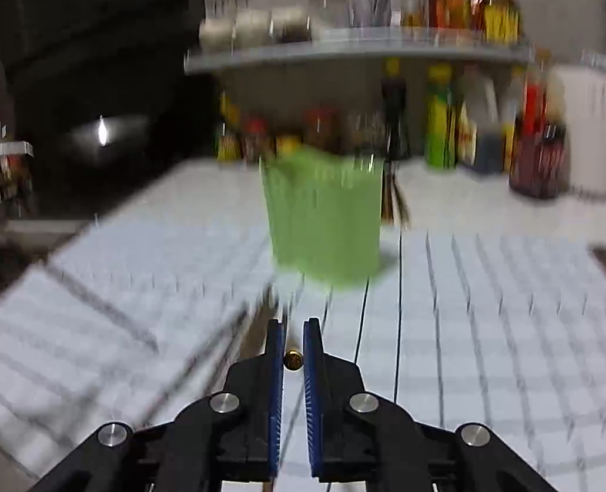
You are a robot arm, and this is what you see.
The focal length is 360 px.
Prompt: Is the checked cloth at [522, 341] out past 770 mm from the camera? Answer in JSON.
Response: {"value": false}

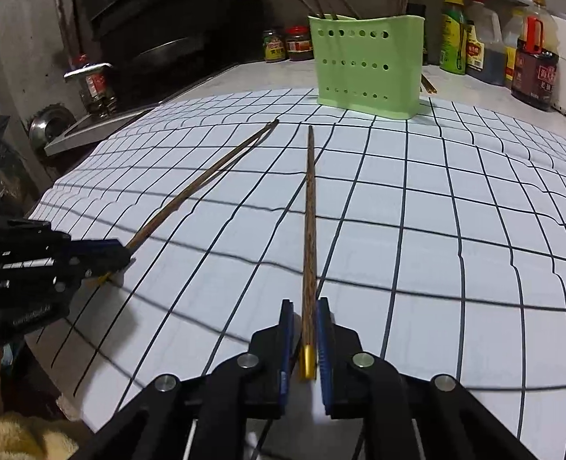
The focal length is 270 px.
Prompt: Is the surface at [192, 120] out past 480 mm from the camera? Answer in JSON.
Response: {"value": false}

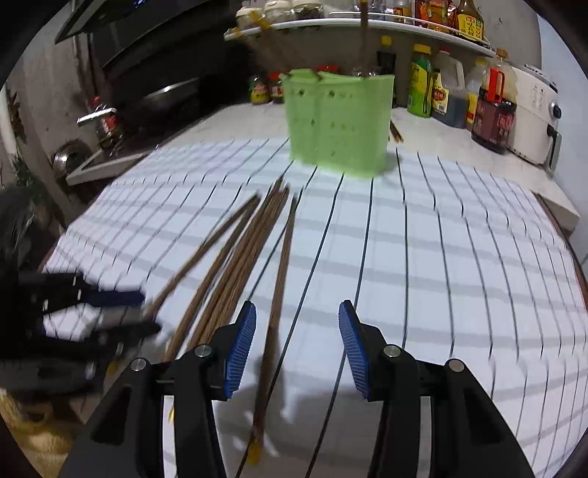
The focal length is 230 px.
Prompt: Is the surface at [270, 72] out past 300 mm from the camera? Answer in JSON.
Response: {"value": true}

